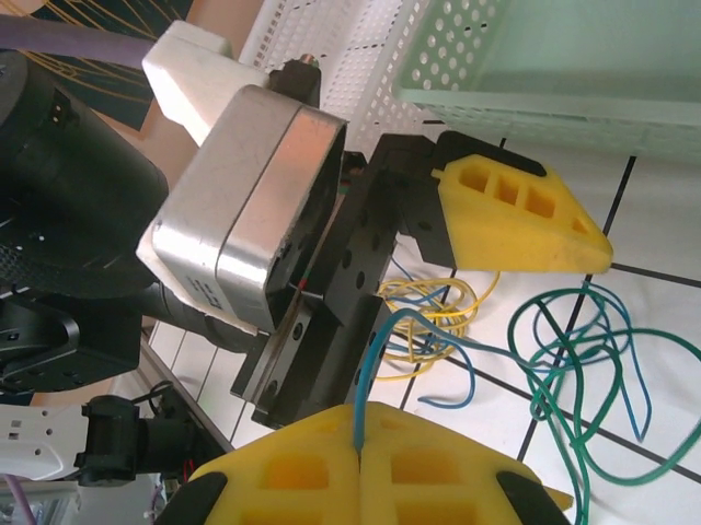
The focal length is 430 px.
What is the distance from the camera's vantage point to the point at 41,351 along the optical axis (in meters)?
0.193

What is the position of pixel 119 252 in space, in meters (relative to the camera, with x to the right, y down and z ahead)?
(-0.082, -0.005, 0.153)

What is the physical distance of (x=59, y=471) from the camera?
41.4cm

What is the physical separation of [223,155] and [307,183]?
0.018 metres

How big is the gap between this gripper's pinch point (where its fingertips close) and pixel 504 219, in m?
0.089

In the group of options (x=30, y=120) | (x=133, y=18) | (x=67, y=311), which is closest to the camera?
(x=30, y=120)

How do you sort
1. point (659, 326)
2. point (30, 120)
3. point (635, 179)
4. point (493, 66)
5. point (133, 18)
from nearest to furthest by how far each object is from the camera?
point (30, 120)
point (659, 326)
point (635, 179)
point (493, 66)
point (133, 18)

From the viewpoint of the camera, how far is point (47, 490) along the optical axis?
60.1 centimetres

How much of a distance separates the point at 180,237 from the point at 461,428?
11.21 inches

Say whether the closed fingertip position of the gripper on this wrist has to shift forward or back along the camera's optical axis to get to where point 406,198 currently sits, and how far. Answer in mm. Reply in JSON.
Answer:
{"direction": "forward", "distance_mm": 67}

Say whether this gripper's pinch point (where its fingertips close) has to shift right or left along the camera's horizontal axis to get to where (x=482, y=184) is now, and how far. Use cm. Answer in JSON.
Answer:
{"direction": "right", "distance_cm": 4.5}

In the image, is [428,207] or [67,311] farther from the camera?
[67,311]

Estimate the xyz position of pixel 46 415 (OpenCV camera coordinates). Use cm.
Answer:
(-29.5, 14.4, 41.5)

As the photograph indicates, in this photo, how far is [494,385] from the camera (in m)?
0.307

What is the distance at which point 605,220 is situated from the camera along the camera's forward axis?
0.287 meters

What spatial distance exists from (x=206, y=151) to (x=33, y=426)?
0.445 metres

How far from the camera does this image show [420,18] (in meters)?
0.336

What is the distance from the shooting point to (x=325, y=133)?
9.0cm

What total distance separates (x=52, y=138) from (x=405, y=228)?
0.124 meters

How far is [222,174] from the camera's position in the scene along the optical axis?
0.087 metres

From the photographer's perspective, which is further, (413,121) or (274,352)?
(413,121)

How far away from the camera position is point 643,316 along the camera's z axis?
25.7 centimetres

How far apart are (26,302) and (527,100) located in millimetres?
279

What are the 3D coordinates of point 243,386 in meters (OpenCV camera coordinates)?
(-0.033, 0.037, 0.132)

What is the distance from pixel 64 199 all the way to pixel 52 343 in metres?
0.093

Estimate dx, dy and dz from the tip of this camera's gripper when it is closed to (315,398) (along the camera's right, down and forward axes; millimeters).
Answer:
(-14, 10, 52)

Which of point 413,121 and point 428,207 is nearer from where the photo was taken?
point 428,207
